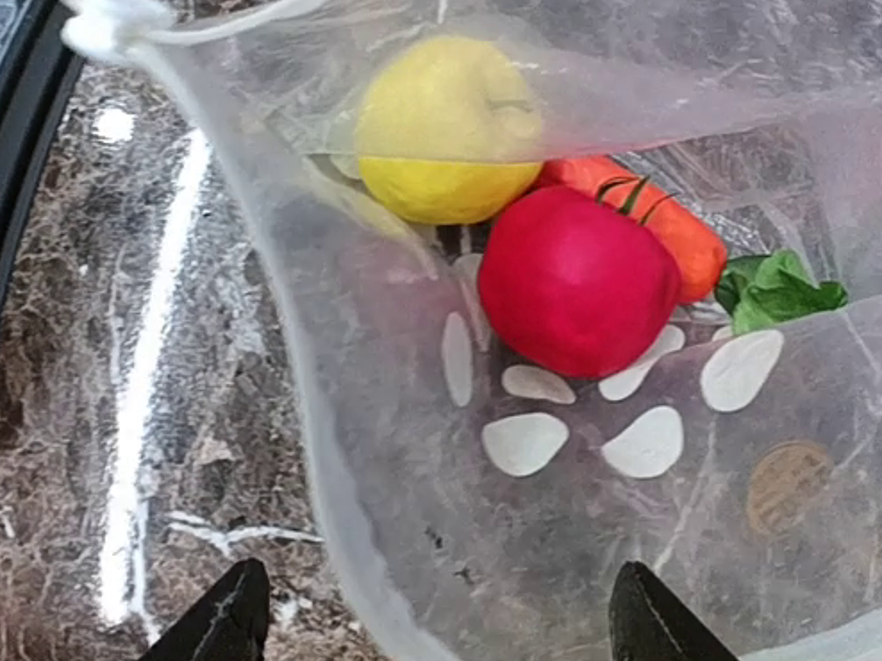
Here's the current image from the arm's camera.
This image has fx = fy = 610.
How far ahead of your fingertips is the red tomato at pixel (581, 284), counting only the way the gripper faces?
approx. 0.127 m

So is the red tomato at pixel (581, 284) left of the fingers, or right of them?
right

